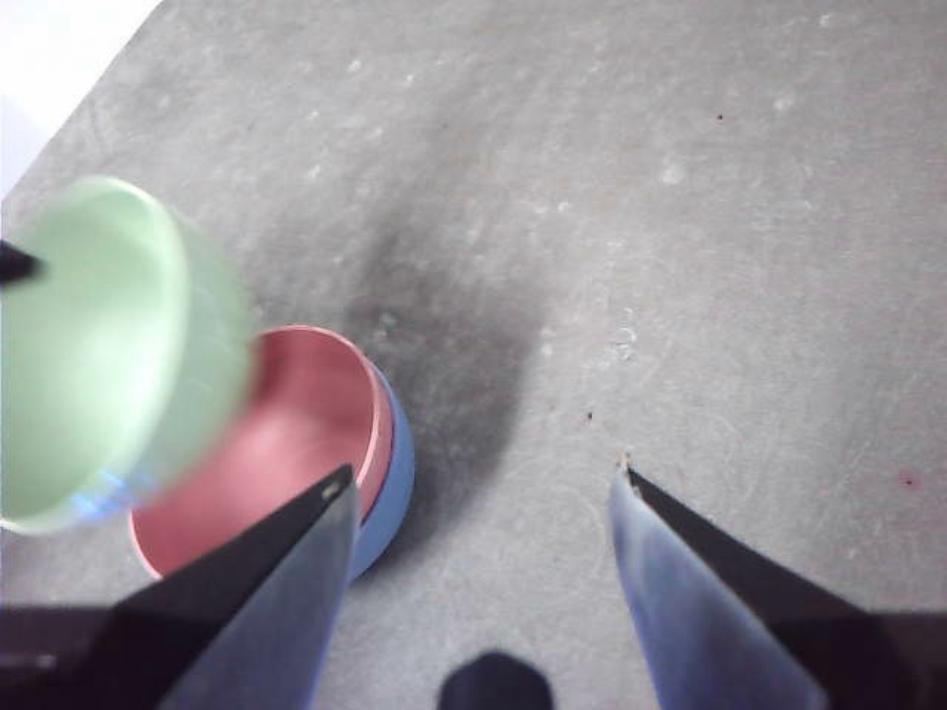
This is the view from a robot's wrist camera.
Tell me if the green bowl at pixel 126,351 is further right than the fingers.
No.

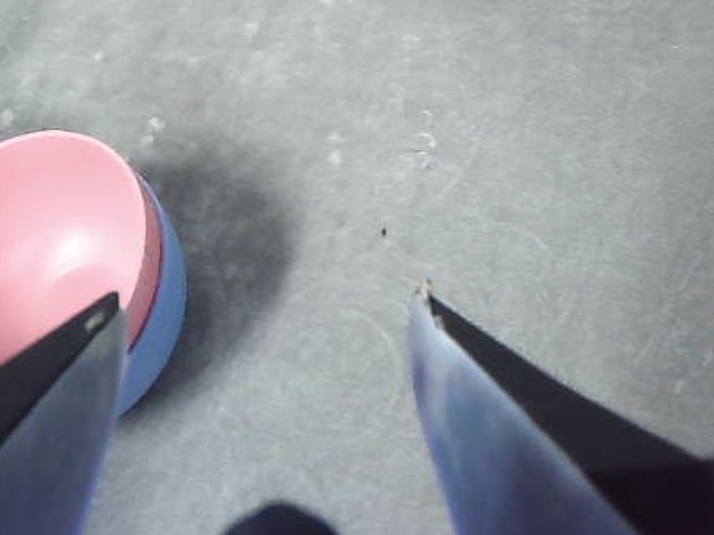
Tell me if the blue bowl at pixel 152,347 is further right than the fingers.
No.

